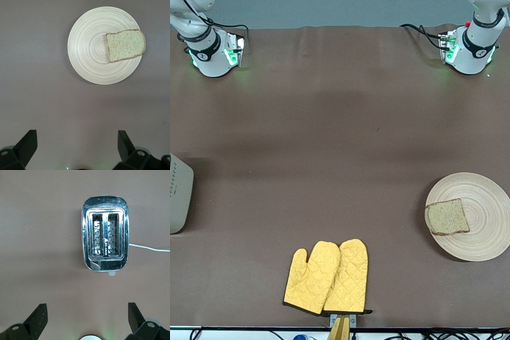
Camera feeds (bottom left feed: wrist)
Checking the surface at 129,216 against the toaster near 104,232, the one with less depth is the toaster near 104,232.
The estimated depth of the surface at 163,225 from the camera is 59.5 cm.
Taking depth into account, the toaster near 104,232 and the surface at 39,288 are 44.4 cm apart.
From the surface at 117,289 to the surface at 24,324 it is 59.2 cm.
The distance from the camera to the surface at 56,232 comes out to 63.5 cm.
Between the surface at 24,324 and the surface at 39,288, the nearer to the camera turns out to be the surface at 24,324.
